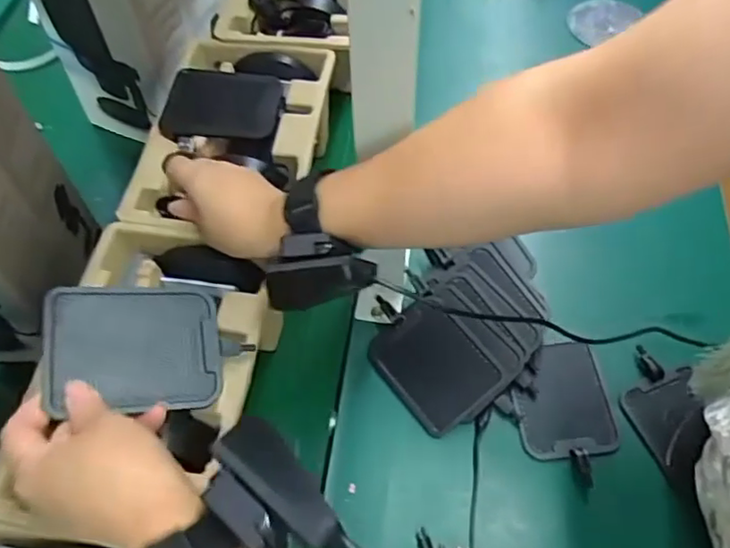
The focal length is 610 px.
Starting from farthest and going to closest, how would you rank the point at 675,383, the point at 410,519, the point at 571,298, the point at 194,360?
the point at 571,298
the point at 675,383
the point at 410,519
the point at 194,360

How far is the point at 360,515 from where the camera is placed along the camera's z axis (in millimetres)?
462

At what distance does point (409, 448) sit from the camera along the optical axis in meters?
0.488

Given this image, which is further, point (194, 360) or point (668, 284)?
point (668, 284)

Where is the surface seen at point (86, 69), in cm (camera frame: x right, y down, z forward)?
(-27.7, -20.3, 61.3)

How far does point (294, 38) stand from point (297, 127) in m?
0.107

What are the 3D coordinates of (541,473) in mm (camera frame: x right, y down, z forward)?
(138, 156, 476)

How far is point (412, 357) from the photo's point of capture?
0.522m

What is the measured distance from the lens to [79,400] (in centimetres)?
34.2

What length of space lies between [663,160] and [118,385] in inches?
12.50

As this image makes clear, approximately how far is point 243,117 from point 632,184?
14.03 inches

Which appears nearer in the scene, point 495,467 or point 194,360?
point 194,360

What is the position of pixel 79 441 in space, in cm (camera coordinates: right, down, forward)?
(-13.9, 8.1, 29.8)

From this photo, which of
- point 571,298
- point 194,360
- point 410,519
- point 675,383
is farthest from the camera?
point 571,298

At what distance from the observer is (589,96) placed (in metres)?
0.278

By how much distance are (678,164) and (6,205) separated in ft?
1.424

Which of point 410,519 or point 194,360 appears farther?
point 410,519

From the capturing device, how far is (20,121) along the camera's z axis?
46.9 cm

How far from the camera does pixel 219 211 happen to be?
433 mm

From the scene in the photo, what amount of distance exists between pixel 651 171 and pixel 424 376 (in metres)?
0.284

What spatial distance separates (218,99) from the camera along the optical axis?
55.3 cm

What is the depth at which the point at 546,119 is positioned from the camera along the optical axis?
293 millimetres

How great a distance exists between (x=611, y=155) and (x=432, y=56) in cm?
49.5
